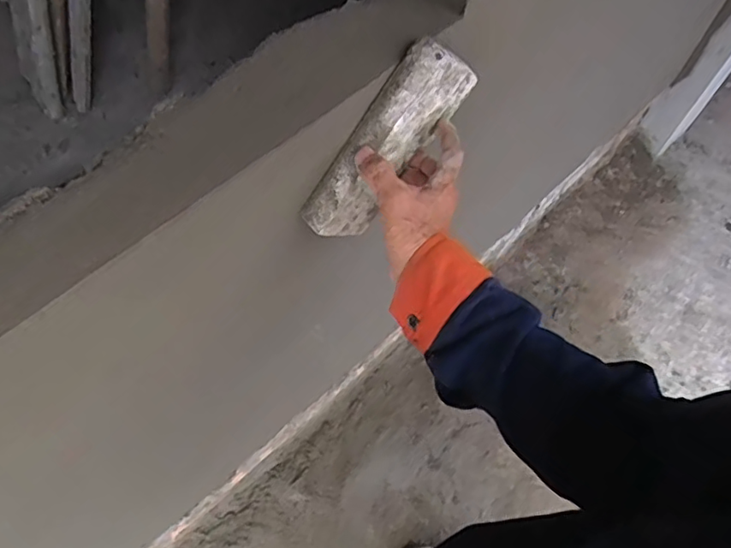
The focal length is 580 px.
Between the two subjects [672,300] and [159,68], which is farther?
[159,68]

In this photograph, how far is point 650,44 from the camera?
1358mm

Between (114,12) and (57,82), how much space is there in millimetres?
454

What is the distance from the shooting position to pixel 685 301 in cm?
153.4

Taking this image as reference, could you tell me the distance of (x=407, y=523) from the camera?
50.06 inches

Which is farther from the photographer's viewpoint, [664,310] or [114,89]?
[114,89]

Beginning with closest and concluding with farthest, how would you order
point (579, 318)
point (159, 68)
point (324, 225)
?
point (324, 225) → point (579, 318) → point (159, 68)

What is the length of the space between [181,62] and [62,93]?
1.349 ft

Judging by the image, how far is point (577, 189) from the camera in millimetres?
1687

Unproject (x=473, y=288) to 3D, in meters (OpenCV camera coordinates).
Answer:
(0.087, 0.012, 0.466)

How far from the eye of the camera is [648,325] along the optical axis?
149.1 centimetres

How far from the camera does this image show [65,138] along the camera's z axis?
1725 millimetres

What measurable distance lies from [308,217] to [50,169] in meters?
1.448

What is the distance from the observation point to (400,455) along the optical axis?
4.436 feet

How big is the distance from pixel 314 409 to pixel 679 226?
1154 mm

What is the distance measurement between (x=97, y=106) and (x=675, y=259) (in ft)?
5.748

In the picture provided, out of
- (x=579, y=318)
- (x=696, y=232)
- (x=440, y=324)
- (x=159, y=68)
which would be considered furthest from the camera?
(x=159, y=68)

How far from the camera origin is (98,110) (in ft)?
5.893

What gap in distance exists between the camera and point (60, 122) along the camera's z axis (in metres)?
1.759

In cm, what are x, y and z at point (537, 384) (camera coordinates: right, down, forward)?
(12.9, 8.3, 43.6)

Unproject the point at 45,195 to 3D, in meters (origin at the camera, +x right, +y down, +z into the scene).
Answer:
(-0.243, -0.059, 0.442)

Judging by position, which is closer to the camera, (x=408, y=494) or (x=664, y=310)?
(x=408, y=494)

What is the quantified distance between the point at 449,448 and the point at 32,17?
1.499 m
